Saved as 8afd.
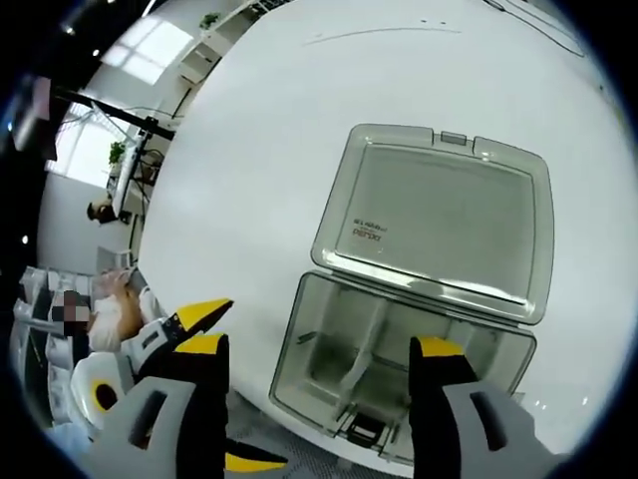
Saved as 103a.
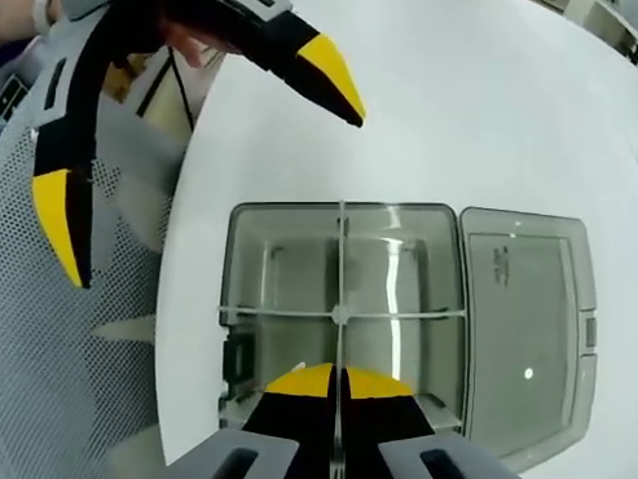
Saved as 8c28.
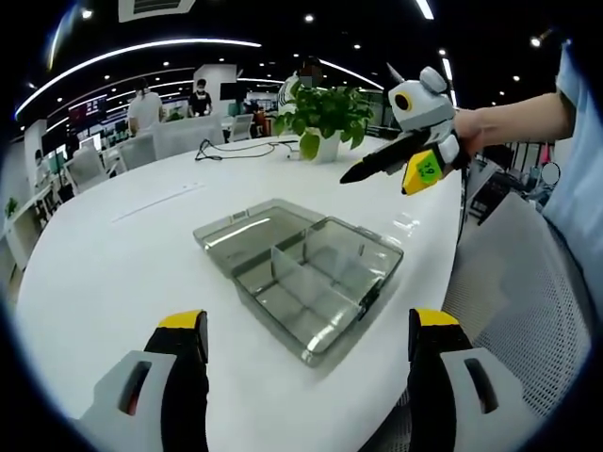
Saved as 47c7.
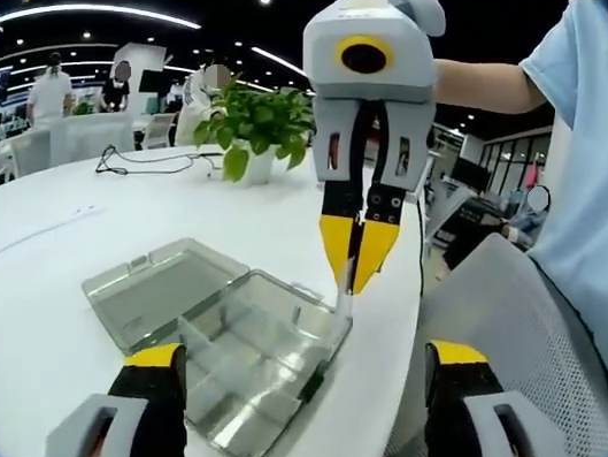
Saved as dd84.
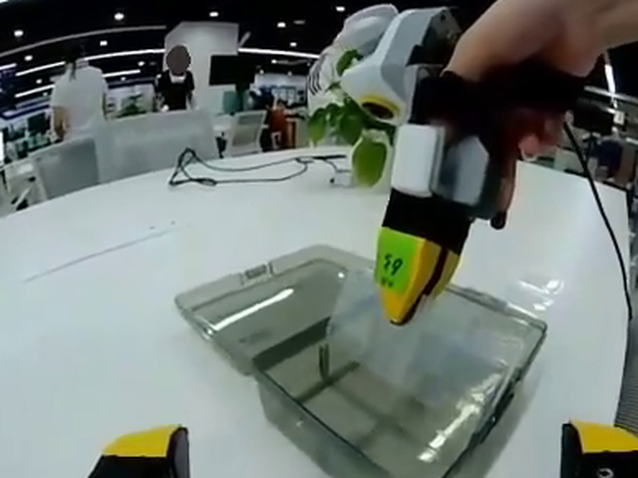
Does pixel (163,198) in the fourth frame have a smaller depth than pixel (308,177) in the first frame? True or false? false
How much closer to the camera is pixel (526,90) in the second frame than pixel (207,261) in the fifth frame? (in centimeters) 19.1 cm
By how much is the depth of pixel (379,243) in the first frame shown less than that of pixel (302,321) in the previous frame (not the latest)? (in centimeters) 10.1 cm
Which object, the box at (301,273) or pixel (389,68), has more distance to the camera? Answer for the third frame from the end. pixel (389,68)
